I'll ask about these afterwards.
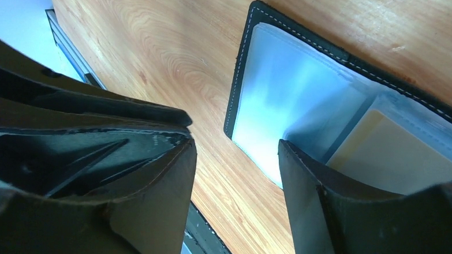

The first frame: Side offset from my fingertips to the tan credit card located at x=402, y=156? Right by 69 mm.
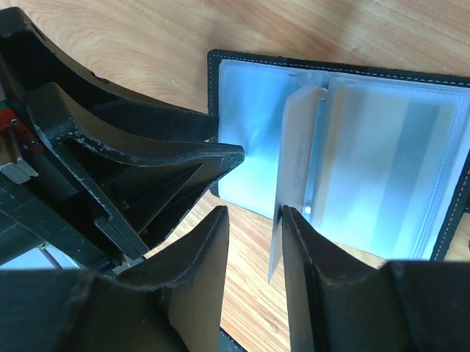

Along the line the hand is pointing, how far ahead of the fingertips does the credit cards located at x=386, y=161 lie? 27 mm.
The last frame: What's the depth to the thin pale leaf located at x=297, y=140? 153 mm.
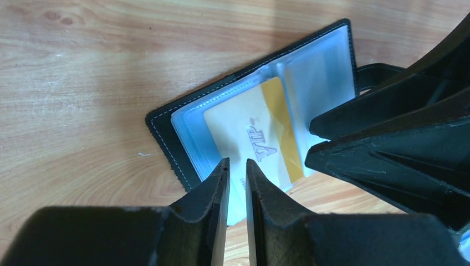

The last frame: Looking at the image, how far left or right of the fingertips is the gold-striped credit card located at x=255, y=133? Right by 12 mm.
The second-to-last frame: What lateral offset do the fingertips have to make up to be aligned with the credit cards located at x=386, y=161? Right by 73 mm.
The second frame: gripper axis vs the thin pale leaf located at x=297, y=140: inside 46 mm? Yep.
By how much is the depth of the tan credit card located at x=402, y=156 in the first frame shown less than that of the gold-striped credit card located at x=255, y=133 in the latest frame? 63 mm.
